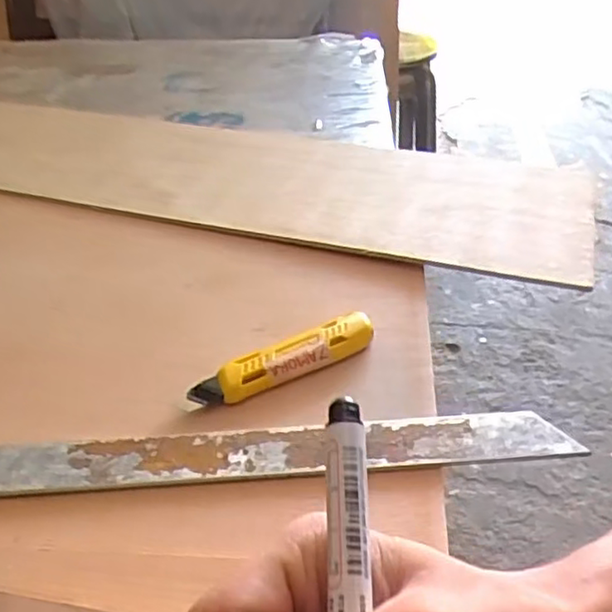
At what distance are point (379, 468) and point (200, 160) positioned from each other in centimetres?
47.1

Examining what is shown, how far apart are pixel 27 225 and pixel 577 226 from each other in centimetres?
52.0

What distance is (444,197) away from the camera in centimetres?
65.3

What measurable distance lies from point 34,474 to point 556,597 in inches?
12.44

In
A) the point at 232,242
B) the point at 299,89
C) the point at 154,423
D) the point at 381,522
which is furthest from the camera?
the point at 299,89

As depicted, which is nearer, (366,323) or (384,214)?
(366,323)

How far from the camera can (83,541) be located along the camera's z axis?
0.361m

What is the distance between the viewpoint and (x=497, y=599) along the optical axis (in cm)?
16.1

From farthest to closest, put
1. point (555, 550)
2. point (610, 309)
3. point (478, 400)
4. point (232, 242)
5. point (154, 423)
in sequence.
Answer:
point (610, 309), point (478, 400), point (555, 550), point (232, 242), point (154, 423)

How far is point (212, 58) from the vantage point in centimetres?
104.9

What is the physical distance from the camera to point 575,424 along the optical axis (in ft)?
4.786

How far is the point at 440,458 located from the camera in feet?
1.333

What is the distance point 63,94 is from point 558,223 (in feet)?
2.411

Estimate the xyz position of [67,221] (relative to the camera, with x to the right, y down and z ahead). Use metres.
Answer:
(-0.235, -0.083, 0.645)

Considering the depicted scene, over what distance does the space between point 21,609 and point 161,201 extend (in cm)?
42.2

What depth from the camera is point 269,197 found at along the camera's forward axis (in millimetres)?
664

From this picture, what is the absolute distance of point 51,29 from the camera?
1.963m

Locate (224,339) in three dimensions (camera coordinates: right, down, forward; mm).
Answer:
(-63, 26, 508)

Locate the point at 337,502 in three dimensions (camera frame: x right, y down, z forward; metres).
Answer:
(0.008, 0.052, 0.172)

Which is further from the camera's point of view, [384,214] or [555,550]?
[555,550]

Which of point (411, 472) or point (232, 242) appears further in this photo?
point (232, 242)

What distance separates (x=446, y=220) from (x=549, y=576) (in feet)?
1.509

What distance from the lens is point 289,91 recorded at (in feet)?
3.117
